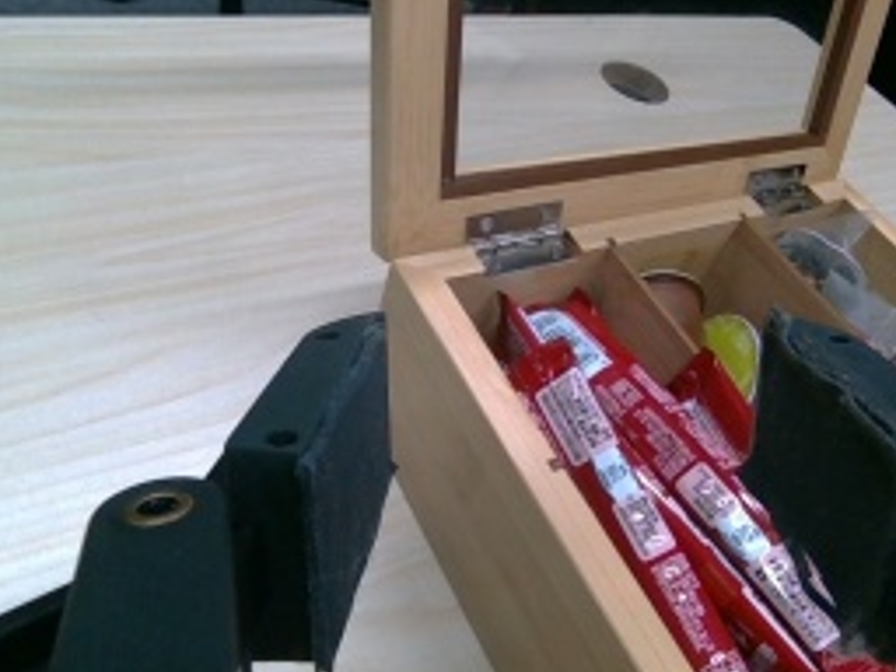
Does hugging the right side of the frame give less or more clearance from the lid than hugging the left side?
Less

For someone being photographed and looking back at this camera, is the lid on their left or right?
Left

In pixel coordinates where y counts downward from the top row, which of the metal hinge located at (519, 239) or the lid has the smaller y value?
The lid

